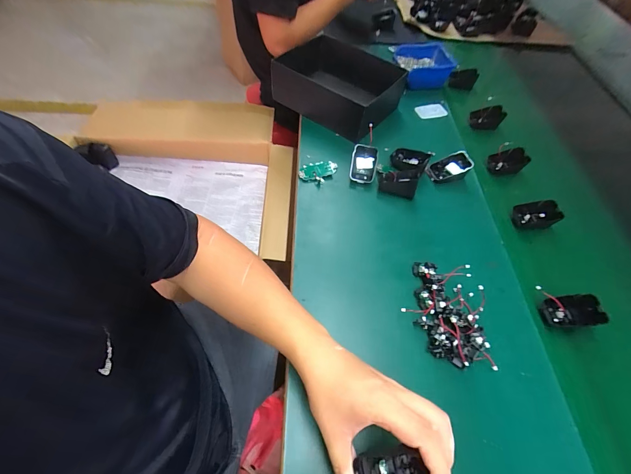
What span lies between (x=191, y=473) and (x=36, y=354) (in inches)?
9.88

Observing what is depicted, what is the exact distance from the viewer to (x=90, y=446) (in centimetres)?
24.9

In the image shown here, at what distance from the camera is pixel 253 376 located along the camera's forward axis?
49.6 centimetres

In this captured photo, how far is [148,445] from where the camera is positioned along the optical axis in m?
0.308

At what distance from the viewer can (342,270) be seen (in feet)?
1.538

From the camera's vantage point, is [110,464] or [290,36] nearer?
[110,464]

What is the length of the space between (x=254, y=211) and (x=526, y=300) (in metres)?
0.586

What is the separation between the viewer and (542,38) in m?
0.883

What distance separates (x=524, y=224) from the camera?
0.518 metres

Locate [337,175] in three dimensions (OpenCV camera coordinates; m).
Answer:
(0.042, -0.118, 0.570)

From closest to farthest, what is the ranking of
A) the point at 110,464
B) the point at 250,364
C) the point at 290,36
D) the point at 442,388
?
1. the point at 110,464
2. the point at 442,388
3. the point at 250,364
4. the point at 290,36

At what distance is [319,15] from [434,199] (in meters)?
0.609

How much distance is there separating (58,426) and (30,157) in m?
0.200

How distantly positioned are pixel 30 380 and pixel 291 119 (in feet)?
2.916

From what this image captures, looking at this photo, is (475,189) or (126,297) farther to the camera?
(475,189)

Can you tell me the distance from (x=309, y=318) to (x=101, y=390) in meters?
0.206

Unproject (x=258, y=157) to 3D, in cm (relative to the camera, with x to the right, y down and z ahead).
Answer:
(-15.3, -21.4, 80.5)

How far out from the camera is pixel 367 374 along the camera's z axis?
294 millimetres

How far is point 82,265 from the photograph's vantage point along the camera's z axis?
9.76 inches

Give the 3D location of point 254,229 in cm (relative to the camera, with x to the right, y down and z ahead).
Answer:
(-14.9, -1.8, 72.7)

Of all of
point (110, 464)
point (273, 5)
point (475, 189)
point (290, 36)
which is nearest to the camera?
point (110, 464)

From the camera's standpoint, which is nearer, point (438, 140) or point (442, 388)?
point (442, 388)

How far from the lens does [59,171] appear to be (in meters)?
0.232
